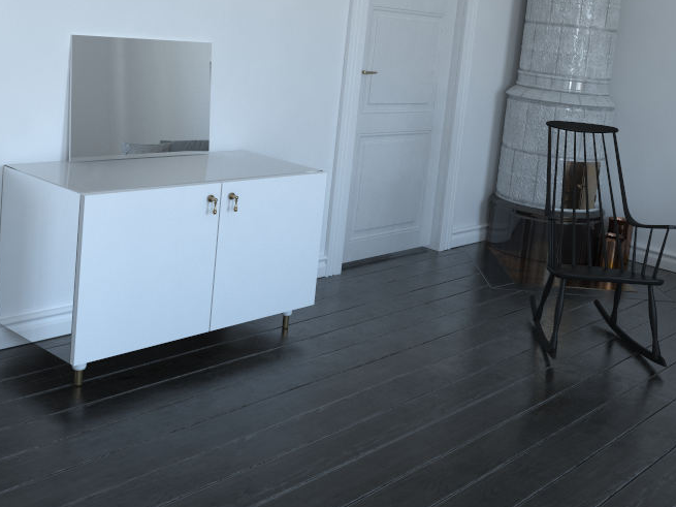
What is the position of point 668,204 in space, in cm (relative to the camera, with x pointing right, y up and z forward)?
(216, 31, 582)

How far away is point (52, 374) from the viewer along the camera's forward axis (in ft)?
11.7

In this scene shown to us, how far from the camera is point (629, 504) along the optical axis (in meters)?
2.96

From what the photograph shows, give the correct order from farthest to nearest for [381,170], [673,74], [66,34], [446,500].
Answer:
[673,74] > [381,170] > [66,34] > [446,500]

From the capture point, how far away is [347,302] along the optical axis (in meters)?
4.67

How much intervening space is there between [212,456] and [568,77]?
11.6 ft

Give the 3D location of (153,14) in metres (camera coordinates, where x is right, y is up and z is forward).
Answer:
(-0.79, 1.01, 3.83)

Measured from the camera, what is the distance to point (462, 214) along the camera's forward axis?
235 inches

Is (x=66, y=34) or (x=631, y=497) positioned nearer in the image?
(x=631, y=497)

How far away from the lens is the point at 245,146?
14.5ft

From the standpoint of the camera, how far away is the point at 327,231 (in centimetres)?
500

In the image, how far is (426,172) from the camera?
18.5 ft

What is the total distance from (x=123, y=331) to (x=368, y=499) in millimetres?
1149

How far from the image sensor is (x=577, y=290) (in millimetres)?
5234

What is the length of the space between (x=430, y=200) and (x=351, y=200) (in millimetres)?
767

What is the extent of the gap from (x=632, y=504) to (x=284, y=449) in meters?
1.14

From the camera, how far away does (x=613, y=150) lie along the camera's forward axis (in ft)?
19.7

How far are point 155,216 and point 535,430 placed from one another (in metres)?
1.61

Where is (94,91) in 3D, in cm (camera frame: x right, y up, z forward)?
(-98, 66, 370)

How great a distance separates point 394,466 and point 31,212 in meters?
1.59

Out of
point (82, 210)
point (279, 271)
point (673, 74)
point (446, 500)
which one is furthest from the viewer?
point (673, 74)

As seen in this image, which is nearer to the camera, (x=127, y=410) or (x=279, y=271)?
(x=127, y=410)

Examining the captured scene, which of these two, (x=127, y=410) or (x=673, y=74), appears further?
(x=673, y=74)
